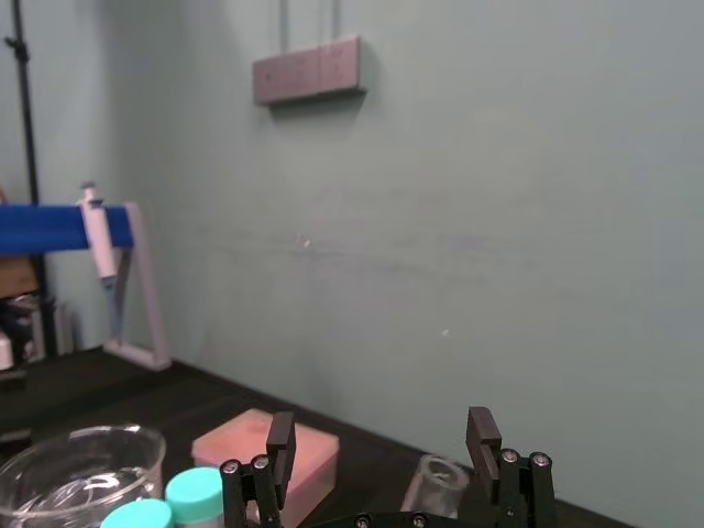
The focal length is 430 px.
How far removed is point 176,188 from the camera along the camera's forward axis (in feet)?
3.79

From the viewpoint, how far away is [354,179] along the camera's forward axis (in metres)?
0.84

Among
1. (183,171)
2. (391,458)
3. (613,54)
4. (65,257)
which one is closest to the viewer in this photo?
(391,458)

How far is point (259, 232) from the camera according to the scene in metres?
1.01

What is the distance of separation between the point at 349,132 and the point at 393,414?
56.4cm

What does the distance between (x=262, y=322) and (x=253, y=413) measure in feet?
1.91

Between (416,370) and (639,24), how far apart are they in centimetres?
63.3

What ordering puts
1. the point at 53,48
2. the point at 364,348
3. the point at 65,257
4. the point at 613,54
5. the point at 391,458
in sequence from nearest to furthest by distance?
the point at 391,458 → the point at 613,54 → the point at 364,348 → the point at 53,48 → the point at 65,257

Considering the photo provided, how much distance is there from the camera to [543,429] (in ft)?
2.32

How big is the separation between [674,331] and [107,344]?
36.63 inches

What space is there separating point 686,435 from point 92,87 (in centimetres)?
166.4

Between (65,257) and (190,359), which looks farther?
(65,257)

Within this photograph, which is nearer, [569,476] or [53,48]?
[569,476]

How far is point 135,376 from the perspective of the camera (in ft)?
2.27

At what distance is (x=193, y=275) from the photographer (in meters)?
1.17

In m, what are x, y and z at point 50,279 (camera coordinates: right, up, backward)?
(-1.214, -0.036, -1.701)

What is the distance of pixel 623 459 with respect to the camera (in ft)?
2.12

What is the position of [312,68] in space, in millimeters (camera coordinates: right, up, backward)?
(-83, 385, -821)

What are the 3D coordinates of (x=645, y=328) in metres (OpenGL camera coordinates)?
(0.410, -0.082, -0.610)

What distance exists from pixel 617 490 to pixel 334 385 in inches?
21.18

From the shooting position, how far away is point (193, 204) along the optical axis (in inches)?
44.30

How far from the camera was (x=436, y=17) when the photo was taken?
2.352ft
